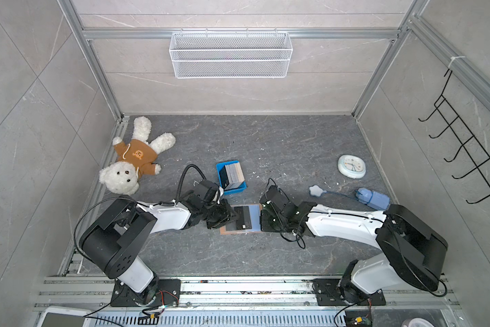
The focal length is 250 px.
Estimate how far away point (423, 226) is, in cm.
46.8
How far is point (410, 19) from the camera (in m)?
0.887
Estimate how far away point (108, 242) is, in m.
0.457
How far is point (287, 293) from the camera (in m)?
0.767
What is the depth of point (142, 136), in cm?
103.8
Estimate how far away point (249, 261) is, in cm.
81.0
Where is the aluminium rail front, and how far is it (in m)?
(219, 302), 0.740 m
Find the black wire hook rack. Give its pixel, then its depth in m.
(459, 130), 0.736 m
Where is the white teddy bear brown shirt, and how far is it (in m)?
(136, 156), 0.974 m
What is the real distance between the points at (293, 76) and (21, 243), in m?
1.104
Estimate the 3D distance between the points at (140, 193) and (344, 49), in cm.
99.0
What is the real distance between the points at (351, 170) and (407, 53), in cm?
49.0
